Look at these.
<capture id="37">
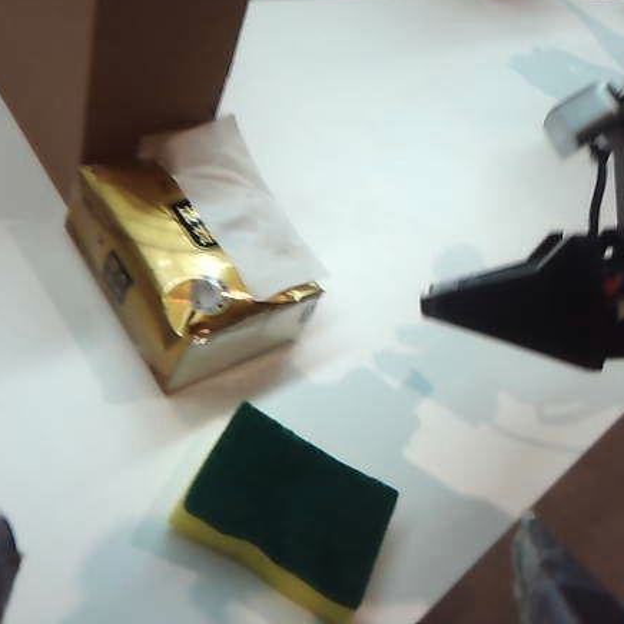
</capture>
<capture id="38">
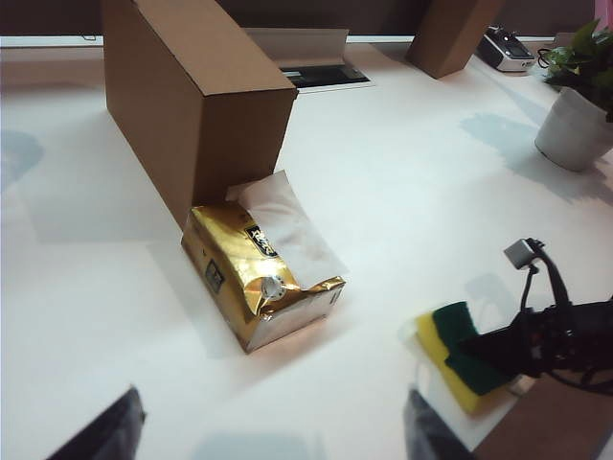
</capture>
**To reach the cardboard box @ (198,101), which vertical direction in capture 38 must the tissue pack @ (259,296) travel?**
up

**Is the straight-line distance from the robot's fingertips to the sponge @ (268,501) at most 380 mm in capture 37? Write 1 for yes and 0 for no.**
1

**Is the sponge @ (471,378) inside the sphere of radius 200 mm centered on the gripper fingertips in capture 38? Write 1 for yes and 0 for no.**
0

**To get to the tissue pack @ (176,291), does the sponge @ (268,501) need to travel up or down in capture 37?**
up

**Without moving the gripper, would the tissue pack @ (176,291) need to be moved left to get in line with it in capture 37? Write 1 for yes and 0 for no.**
0

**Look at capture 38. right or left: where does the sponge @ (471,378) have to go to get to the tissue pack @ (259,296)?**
left

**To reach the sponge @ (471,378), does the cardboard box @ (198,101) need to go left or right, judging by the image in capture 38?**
right

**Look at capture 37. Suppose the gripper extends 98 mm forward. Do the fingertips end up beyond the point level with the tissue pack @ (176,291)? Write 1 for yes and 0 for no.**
0

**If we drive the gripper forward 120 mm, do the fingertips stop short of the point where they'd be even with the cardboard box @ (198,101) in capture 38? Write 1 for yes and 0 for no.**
1

